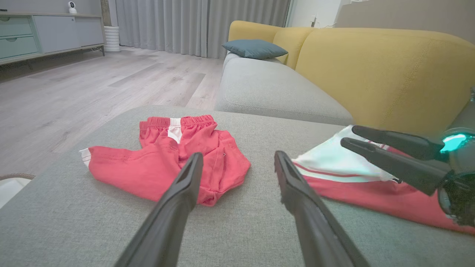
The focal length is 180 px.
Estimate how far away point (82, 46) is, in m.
2.05
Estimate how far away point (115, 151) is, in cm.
24.6
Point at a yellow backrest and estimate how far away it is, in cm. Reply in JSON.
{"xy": [371, 66], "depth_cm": 70.8}
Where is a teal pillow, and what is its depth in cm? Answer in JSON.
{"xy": [254, 48], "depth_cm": 160.5}
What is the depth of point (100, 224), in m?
0.19
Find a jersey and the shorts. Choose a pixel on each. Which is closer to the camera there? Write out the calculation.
Jersey: pixel (371, 196), depth ≈ 24.9 cm
Shorts: pixel (163, 167), depth ≈ 21.9 cm
Depths: 21.9 < 24.9
Closer to the camera: shorts
